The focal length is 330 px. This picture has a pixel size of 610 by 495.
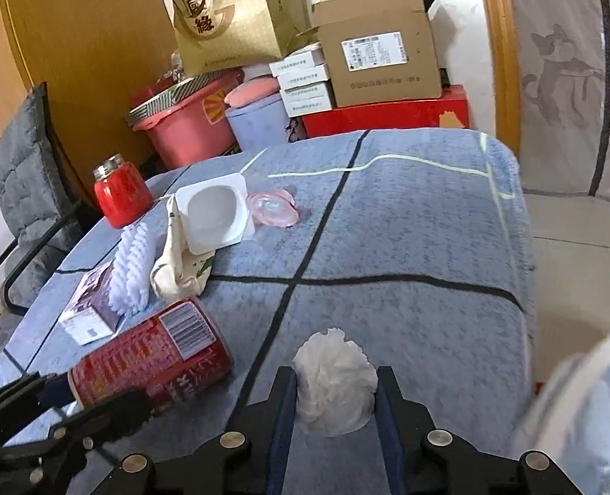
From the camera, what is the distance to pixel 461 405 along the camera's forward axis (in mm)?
125

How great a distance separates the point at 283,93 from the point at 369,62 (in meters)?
0.225

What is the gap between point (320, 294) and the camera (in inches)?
8.24

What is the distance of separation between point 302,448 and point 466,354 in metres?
0.094

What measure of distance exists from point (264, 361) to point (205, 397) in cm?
4.3

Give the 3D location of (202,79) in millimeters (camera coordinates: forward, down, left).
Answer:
(785, -469, 283)

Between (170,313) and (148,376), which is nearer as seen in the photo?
(148,376)

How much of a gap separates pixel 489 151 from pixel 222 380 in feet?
1.140

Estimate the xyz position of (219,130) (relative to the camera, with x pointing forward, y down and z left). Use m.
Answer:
(0.873, -0.339, 0.245)

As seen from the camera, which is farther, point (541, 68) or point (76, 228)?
point (541, 68)

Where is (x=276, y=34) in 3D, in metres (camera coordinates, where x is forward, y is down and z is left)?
(0.634, -0.494, 0.074)

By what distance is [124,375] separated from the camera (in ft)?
0.434

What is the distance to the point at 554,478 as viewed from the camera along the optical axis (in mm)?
44

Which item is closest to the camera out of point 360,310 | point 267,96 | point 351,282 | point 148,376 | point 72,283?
point 148,376

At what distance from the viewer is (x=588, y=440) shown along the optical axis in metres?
0.085

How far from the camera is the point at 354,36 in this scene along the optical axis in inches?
23.60

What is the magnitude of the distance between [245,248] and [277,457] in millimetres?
224

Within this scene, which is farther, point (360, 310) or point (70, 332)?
point (70, 332)

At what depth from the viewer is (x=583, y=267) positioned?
0.728 m

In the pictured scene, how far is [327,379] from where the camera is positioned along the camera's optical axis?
0.349ft

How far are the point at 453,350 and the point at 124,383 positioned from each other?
0.166 meters

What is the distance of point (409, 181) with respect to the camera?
0.928 ft

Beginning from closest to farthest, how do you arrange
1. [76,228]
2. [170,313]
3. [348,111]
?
[170,313], [76,228], [348,111]
